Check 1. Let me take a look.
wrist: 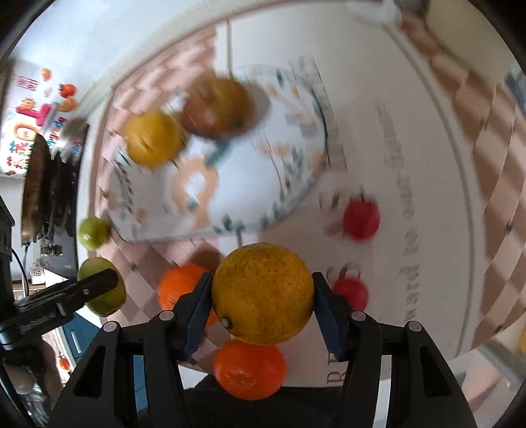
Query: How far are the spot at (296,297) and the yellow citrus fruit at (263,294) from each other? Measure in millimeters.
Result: 15 millimetres
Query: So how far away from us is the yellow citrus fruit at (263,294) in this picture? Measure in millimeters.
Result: 82 millimetres
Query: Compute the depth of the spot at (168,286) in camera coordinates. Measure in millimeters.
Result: 152 millimetres
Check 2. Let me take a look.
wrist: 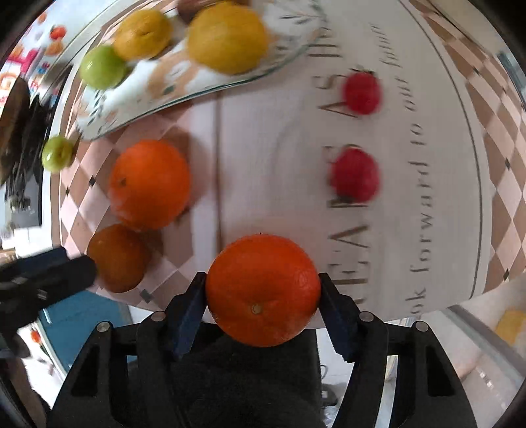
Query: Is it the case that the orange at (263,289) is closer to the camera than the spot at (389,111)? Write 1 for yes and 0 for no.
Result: 1
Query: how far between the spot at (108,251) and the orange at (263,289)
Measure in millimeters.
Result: 111 millimetres
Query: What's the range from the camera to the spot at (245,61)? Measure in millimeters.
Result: 96 millimetres
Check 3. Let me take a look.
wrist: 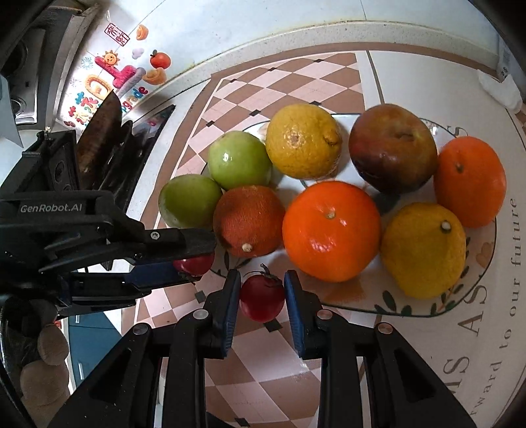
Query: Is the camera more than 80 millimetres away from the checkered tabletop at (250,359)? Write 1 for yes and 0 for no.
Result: 1
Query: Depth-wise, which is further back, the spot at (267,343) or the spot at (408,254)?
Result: The spot at (267,343)
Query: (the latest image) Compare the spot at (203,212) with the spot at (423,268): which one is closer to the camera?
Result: The spot at (423,268)
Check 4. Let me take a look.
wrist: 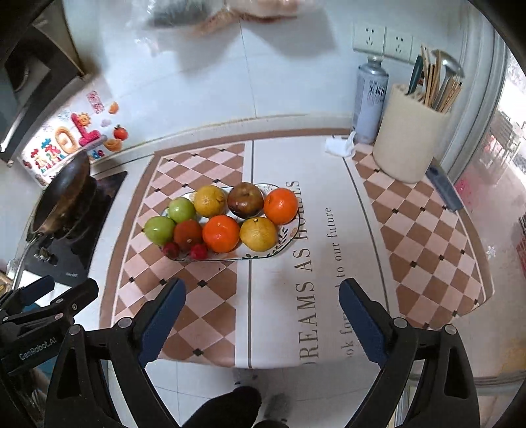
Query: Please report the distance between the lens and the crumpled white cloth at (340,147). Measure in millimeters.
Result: 465 millimetres
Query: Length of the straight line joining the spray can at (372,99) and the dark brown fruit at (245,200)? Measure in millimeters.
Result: 392 millimetres
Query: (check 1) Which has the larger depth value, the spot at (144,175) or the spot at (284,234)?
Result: The spot at (144,175)
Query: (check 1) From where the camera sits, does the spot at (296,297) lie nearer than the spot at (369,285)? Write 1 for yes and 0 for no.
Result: 1
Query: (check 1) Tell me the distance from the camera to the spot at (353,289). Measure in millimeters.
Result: 130 millimetres
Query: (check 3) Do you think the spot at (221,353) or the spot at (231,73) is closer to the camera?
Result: The spot at (221,353)
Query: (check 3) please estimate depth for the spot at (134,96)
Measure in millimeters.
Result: 452 millimetres
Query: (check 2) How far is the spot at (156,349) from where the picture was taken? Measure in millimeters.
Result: 56 millimetres
